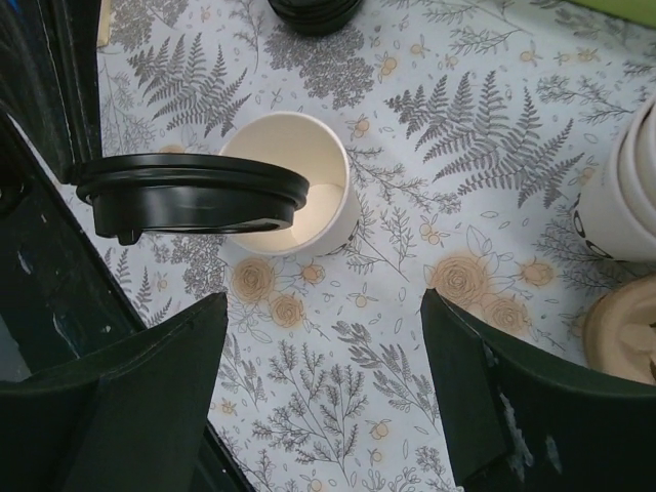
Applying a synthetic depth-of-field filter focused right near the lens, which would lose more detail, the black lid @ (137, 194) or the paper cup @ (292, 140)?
the paper cup
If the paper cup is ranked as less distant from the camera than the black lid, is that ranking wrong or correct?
wrong
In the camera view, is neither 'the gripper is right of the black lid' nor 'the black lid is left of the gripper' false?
yes
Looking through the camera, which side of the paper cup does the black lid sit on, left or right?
left
